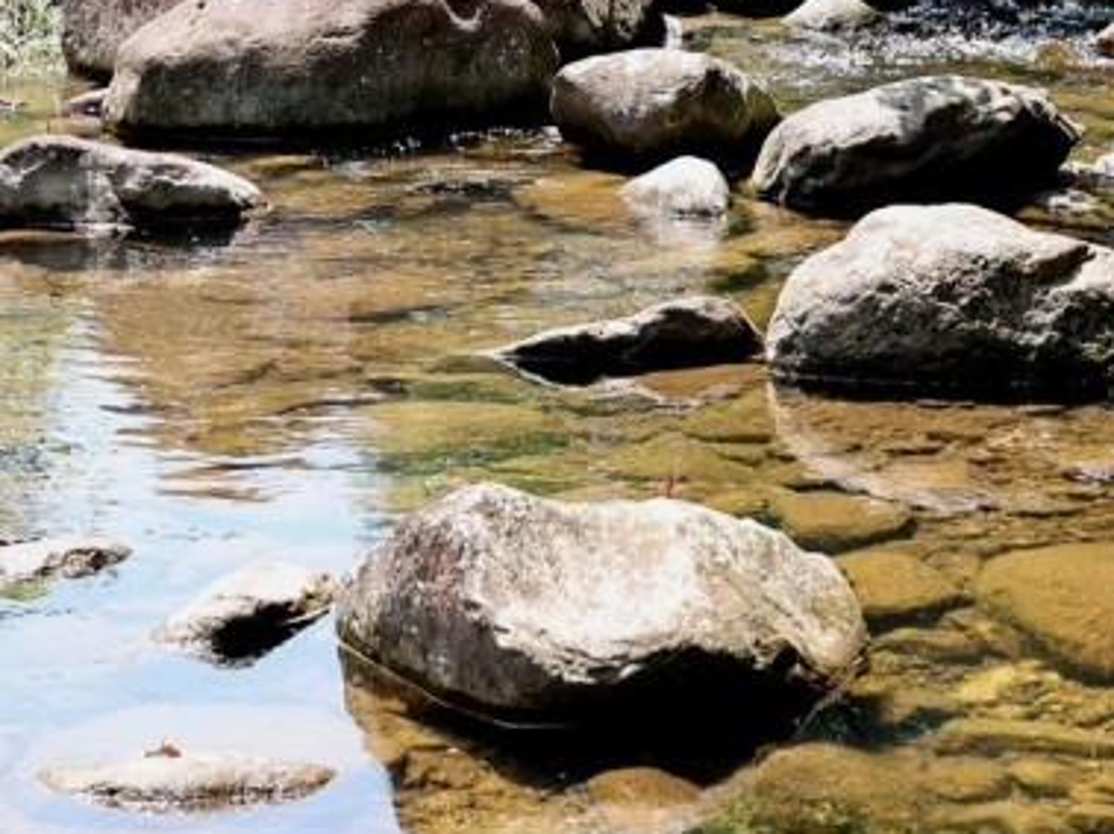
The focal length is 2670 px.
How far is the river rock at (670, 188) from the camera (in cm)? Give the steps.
Edges: (621, 189), (732, 194)
Actual span ≈ 30.7 cm
Apparent span = √((732 − 621)² + (194 − 189)²) = 111 px
Distance from the camera = focal length × actual span / apparent span = 2670 × 30.7 / 111 = 738.5 cm
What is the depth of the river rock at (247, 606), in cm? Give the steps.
Edges: (157, 637), (336, 581)
Actual span ≈ 30.2 cm
Apparent span = √((336 − 157)² + (637 − 581)²) = 188 px
Distance from the camera = focal length × actual span / apparent span = 2670 × 30.2 / 188 = 428.9 cm
